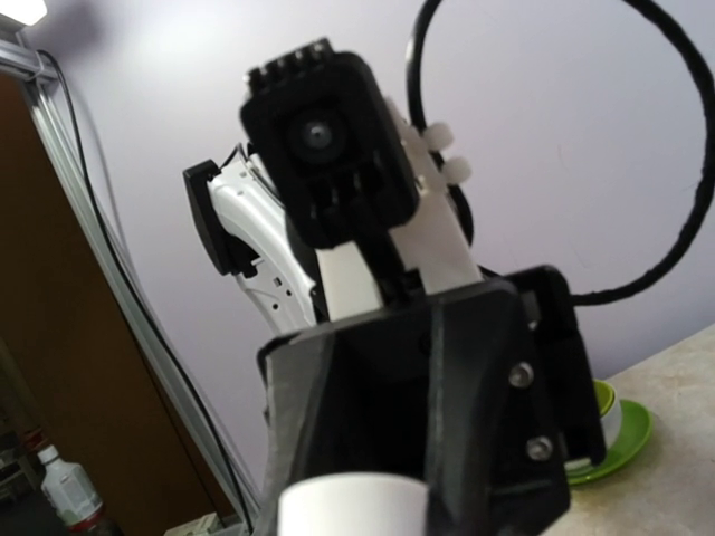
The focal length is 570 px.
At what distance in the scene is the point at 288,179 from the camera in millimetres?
150

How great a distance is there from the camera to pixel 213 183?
43.2 centimetres

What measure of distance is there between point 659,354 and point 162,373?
2.248 ft

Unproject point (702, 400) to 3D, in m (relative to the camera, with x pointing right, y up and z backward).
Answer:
(0.383, -0.145, -0.556)

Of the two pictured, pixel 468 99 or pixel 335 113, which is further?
pixel 468 99

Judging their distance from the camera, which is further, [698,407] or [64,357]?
[64,357]

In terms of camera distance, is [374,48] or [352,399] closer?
[352,399]

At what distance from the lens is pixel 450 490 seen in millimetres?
96

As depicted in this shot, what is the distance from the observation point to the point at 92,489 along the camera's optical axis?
838mm

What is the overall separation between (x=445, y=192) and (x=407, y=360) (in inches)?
2.05

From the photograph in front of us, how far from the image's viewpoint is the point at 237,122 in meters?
0.74

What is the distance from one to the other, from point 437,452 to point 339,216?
71mm

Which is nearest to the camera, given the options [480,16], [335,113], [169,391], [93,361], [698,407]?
[335,113]

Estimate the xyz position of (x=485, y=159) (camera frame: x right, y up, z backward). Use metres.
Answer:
(0.177, 0.145, -0.738)

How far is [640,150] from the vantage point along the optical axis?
2.373 ft

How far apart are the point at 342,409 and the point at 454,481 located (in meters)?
0.06

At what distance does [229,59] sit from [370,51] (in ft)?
0.62

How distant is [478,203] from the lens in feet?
2.45

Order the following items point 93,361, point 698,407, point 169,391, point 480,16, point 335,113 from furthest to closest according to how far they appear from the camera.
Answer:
point 93,361
point 169,391
point 480,16
point 698,407
point 335,113

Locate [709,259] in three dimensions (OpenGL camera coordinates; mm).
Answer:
(514, 12, -738)

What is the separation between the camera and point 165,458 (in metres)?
0.85

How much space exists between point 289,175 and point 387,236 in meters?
0.03

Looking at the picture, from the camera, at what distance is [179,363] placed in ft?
2.57
